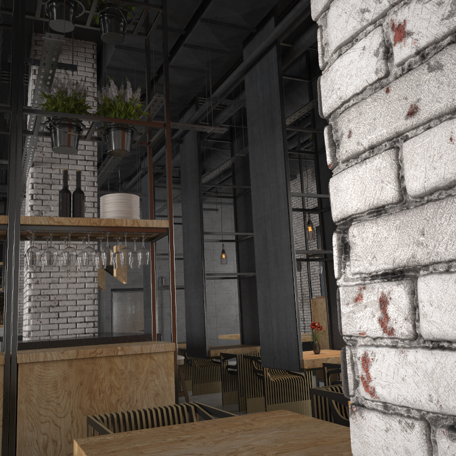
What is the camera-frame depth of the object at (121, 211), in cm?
454.0
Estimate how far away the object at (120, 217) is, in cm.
452.7
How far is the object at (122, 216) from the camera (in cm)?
453.0
